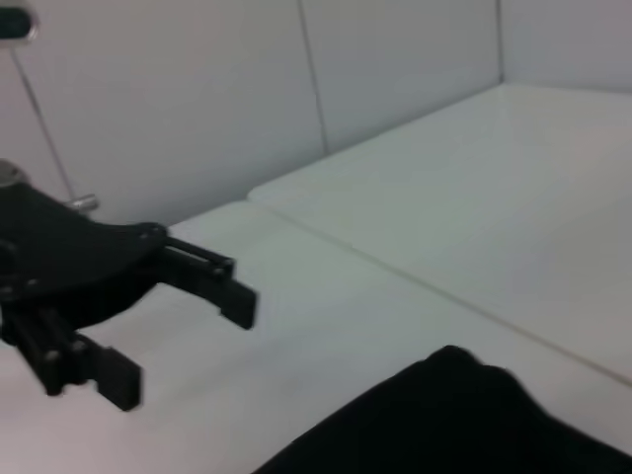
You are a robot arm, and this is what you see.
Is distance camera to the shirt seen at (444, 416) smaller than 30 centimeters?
no
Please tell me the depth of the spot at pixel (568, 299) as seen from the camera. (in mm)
about 523 millimeters
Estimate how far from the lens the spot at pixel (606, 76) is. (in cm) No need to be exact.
about 97 centimeters
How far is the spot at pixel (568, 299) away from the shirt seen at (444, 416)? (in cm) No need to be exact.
about 21 centimeters
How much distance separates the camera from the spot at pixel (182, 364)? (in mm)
about 539 millimeters
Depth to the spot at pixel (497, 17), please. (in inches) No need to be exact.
about 42 inches
